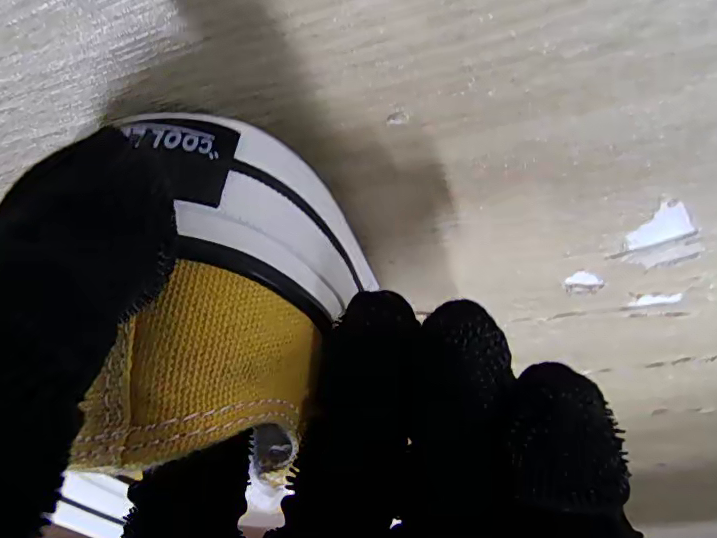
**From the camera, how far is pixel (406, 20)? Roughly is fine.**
0.10 m

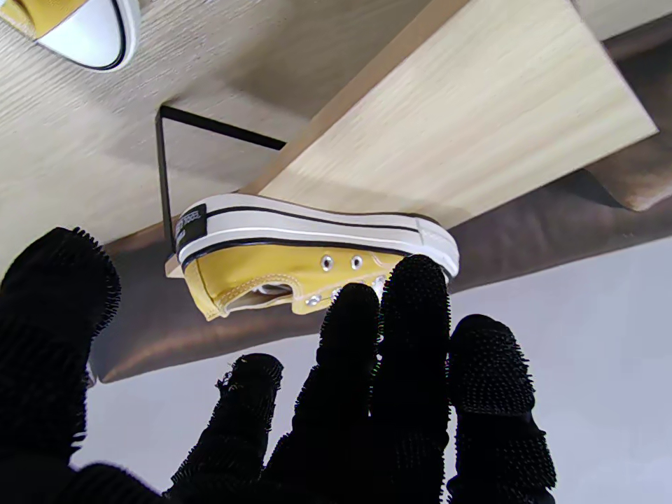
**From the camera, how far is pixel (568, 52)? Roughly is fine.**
0.16 m

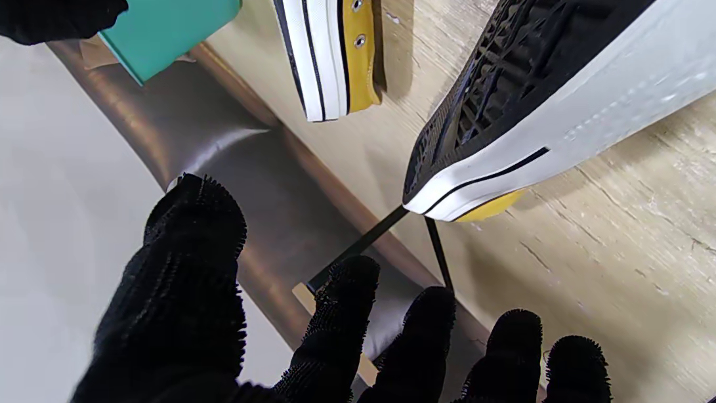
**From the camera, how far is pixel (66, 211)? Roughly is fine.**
0.55 m

